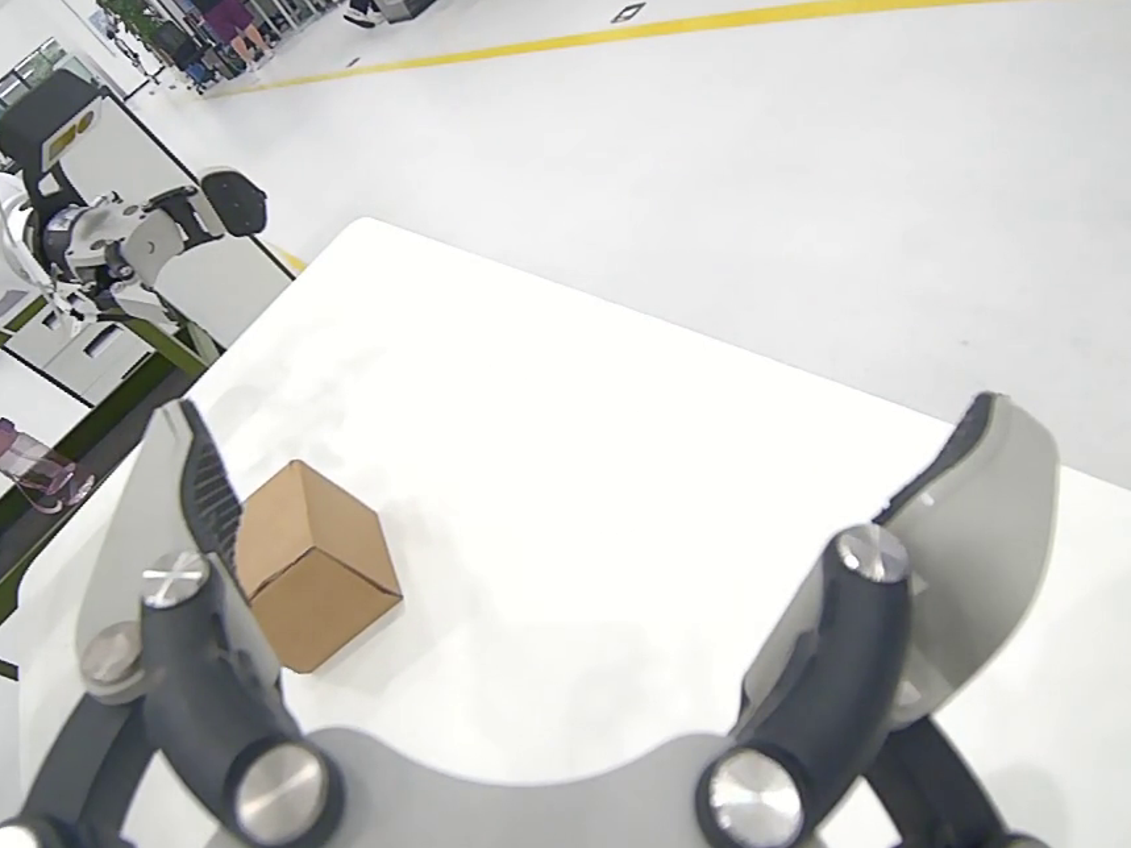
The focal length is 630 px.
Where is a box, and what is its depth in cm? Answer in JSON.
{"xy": [316, 576], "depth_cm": 35.2}
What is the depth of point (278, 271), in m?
1.579
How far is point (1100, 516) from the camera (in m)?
0.238
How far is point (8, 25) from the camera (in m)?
4.539
